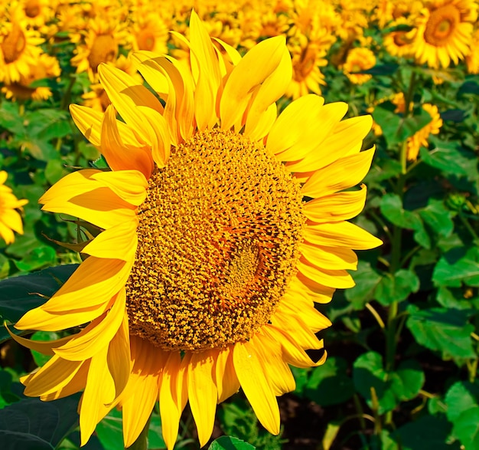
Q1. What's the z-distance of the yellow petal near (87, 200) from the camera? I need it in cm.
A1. 57.3 centimeters

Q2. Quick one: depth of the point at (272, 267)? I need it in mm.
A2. 644 millimeters

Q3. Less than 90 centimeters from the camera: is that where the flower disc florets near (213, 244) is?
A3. Yes

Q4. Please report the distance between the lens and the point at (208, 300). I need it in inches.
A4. 24.3 inches

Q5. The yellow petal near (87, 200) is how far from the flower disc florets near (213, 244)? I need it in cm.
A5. 9.6 centimeters

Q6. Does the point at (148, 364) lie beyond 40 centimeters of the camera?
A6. Yes

